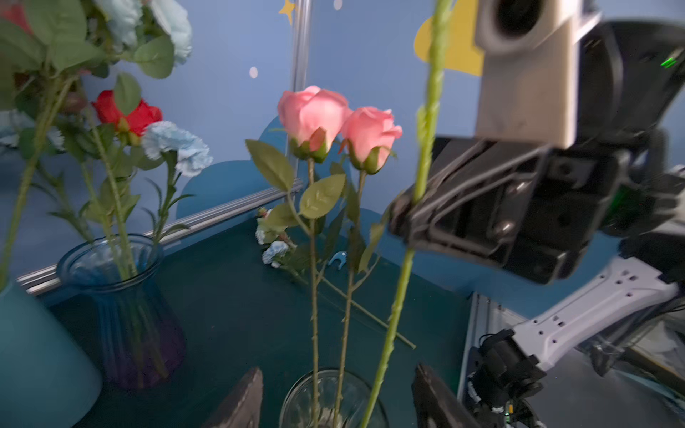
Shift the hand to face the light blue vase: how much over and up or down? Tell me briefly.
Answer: Translate 32.9 cm left and 19.1 cm down.
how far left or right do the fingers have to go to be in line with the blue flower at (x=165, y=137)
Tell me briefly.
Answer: Should be 19.9 cm left.
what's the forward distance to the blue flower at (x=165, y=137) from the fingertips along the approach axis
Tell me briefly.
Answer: The blue flower at (x=165, y=137): 22.7 cm.
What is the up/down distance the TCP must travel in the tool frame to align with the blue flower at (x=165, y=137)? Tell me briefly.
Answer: You need 5.1 cm up.
